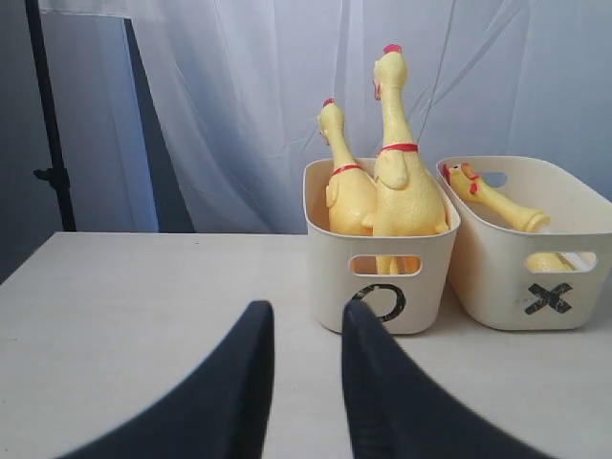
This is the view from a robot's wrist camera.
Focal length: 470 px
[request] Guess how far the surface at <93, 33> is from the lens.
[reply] The depth is 87.2 centimeters.
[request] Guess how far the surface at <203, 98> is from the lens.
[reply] The depth is 91.2 centimeters.
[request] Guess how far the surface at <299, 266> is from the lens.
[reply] The depth is 71.0 centimeters.
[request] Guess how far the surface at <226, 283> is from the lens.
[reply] The depth is 66.9 centimeters.
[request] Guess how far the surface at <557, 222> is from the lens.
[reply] The depth is 67.6 centimeters.
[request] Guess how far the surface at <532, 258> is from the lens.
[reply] The depth is 53.6 centimeters.
